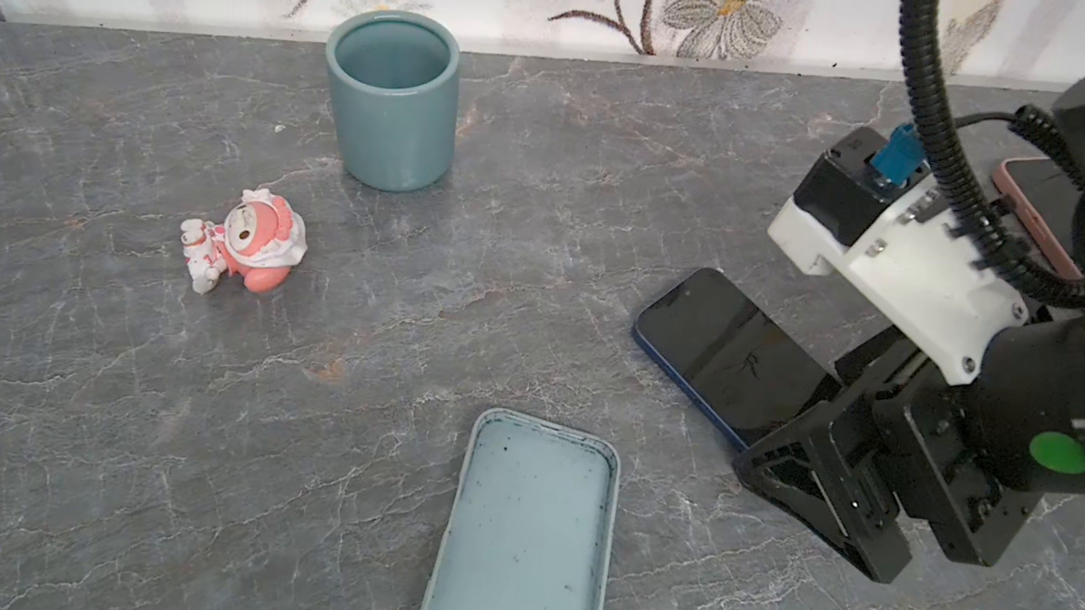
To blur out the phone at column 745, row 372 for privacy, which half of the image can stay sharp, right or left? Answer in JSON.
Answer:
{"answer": "left"}
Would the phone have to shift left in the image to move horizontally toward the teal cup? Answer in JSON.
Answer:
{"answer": "yes"}
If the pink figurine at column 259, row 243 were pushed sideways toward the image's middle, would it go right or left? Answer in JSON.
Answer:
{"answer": "right"}
